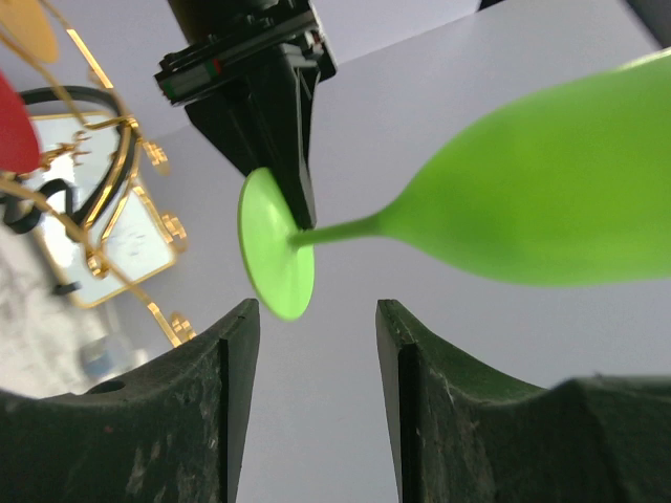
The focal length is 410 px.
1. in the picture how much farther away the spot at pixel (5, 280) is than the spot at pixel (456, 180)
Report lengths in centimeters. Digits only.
36.9
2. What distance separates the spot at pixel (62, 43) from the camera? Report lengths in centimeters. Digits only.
58.8
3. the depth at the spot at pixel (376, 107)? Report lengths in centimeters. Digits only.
87.2
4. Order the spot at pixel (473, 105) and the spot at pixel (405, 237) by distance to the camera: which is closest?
spot at pixel (405, 237)
